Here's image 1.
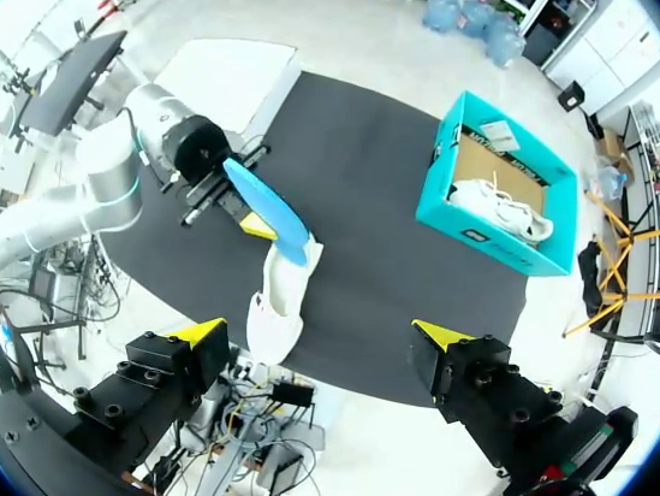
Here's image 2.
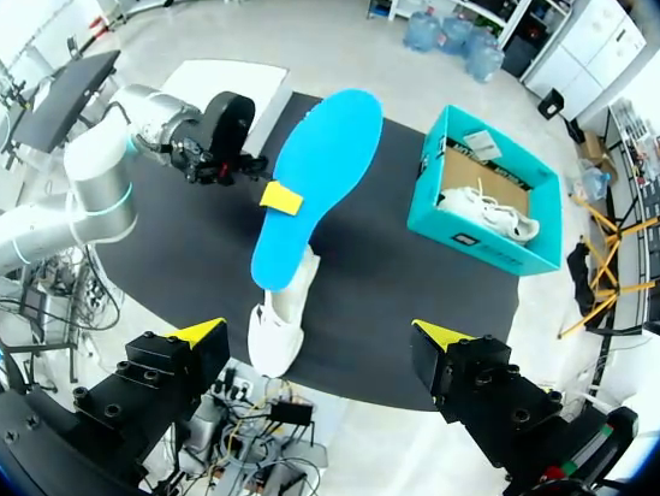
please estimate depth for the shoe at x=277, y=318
37.3 cm
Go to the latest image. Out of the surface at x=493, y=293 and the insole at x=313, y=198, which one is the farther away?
The surface at x=493, y=293
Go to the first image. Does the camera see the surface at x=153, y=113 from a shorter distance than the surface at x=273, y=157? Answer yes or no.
Yes
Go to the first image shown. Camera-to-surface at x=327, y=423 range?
110.4 cm
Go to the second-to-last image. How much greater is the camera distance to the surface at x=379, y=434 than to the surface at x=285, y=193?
65.9 cm
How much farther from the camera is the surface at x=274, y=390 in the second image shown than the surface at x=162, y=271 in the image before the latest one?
53.7 cm
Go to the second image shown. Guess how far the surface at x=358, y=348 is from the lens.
52.6 cm
